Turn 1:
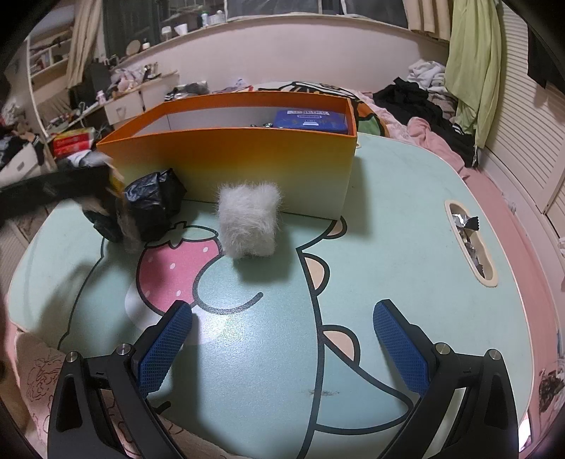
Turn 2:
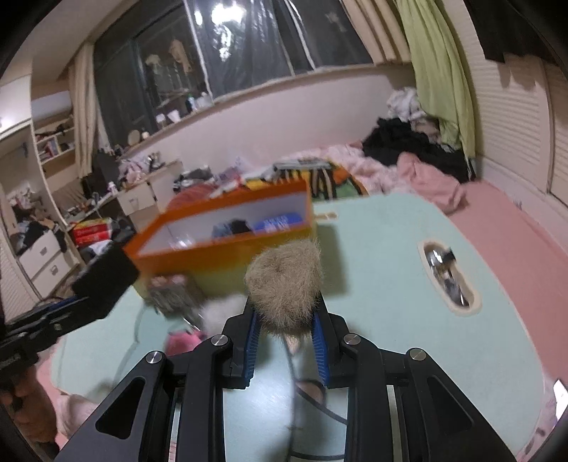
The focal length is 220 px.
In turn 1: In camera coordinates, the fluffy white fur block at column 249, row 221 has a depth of 111 millimeters.
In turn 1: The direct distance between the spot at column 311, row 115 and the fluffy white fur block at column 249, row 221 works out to 153 millimeters.
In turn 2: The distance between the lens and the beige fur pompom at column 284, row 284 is 108 millimeters.
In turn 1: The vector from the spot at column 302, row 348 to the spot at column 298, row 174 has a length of 109 millimeters.
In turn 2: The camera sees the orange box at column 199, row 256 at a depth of 196 millimeters.
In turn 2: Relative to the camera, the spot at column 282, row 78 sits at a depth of 1116 millimeters.
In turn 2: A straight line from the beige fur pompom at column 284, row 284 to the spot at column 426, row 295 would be 143 millimeters long.
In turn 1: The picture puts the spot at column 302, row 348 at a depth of 106 millimeters.
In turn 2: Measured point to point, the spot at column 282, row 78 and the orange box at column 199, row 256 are 1405 millimeters apart.
